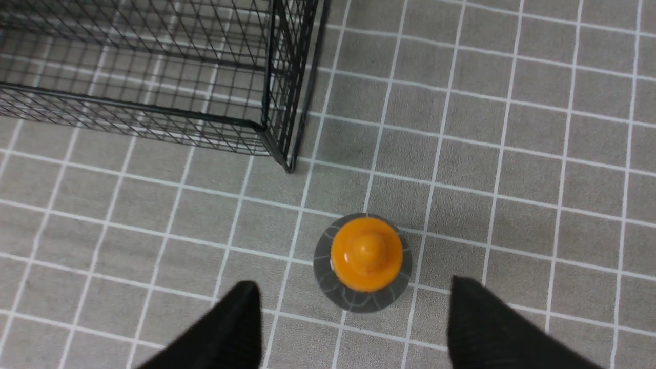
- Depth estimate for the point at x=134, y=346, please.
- That's 34.7 cm.
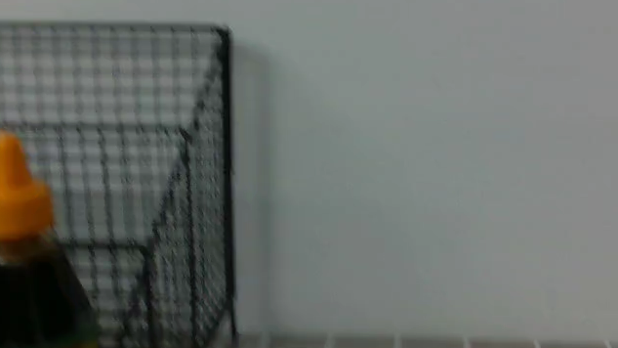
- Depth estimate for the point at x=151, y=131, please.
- That's 60.4 cm.
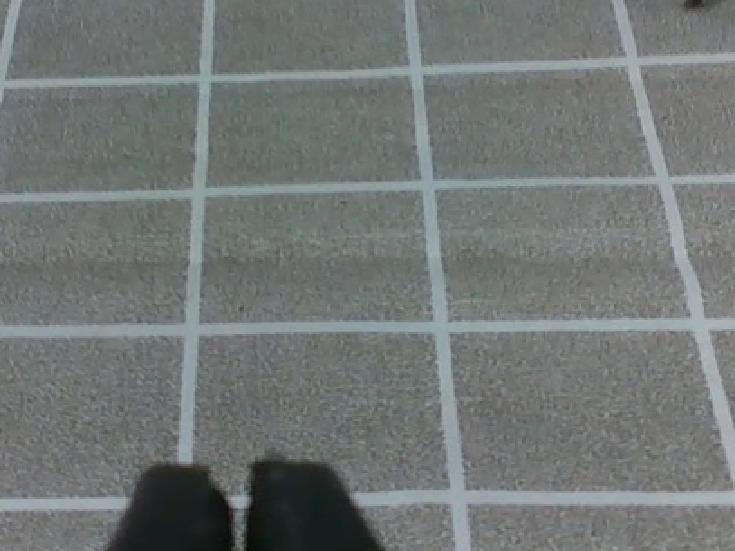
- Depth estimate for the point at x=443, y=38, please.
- That's 37.7 cm.
